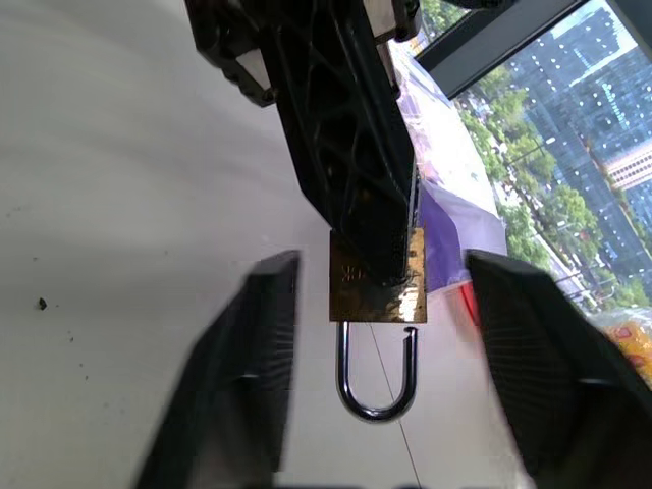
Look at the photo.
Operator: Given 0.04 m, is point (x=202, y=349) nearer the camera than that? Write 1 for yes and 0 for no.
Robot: 0
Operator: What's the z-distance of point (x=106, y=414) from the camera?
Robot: Approximately 166 mm.
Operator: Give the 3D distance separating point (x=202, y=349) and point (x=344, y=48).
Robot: Approximately 68 mm.
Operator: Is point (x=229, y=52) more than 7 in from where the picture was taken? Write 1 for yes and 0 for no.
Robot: 0
